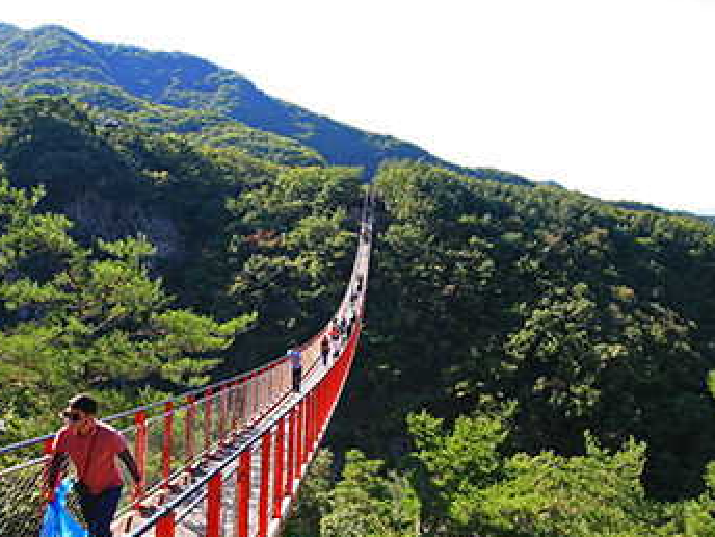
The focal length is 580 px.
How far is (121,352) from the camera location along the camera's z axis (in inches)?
434

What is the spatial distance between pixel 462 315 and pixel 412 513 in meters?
22.5

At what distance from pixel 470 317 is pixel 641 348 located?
31.4ft

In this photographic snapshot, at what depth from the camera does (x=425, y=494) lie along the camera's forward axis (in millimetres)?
14021

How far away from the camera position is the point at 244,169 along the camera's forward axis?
50.5 m

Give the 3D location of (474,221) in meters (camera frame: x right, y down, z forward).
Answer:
(8.77, -3.33, 43.56)

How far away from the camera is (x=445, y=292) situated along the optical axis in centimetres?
3520

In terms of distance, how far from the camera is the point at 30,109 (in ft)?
136

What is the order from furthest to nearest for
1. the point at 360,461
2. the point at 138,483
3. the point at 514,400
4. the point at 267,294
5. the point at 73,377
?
the point at 267,294
the point at 514,400
the point at 360,461
the point at 73,377
the point at 138,483

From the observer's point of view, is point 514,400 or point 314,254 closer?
point 514,400

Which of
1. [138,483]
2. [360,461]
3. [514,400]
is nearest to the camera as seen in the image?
[138,483]

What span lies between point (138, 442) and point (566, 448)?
91.1 feet

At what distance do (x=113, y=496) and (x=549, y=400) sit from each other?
93.3ft

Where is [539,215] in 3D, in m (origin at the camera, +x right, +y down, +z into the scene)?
(15.31, -4.28, 49.08)

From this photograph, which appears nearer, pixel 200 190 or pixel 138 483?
pixel 138 483

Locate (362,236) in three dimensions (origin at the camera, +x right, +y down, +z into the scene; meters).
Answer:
(0.37, -2.01, 39.11)

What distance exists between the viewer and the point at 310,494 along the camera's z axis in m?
15.3

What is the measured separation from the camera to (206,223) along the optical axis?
4165 cm

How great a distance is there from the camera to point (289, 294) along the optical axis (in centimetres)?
3498

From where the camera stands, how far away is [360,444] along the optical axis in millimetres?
28891

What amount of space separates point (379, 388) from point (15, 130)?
29656mm

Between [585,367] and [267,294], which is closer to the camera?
[585,367]

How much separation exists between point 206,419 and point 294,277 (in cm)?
2910
